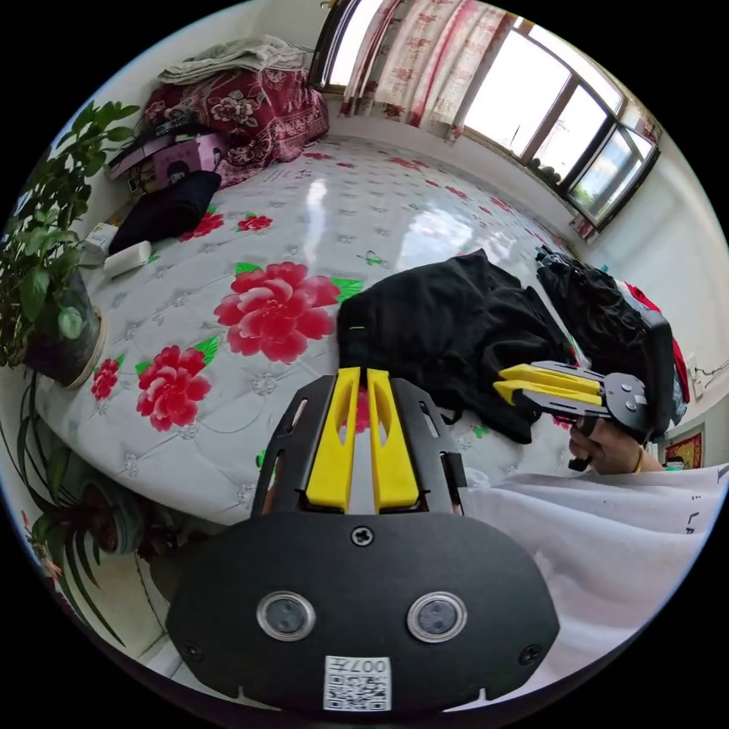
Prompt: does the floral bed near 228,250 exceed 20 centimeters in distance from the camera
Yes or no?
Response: Yes

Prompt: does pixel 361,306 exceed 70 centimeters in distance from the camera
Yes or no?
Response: No

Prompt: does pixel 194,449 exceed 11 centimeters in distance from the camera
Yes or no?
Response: Yes

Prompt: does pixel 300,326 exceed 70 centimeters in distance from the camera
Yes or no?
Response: No

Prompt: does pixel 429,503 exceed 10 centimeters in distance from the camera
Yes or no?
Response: No

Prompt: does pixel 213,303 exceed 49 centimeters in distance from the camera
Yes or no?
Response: No

